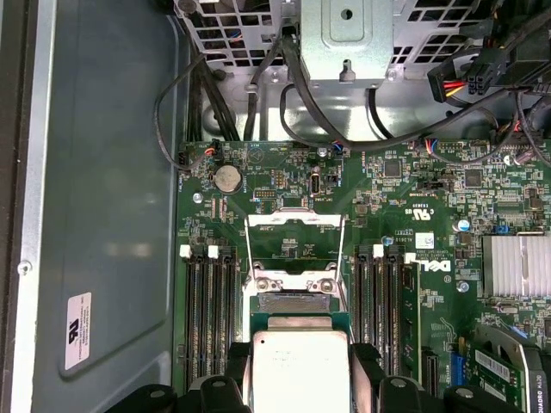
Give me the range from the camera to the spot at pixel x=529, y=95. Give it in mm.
Maybe 235 mm.

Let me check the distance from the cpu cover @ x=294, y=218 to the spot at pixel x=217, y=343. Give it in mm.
Around 108 mm.

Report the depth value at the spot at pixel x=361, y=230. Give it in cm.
Somewhere near 25.1 cm.

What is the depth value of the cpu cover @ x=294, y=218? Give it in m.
It's about 0.249 m away.

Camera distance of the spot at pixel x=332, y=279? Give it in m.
I'd say 0.244 m.

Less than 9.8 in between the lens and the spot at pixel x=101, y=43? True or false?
True.

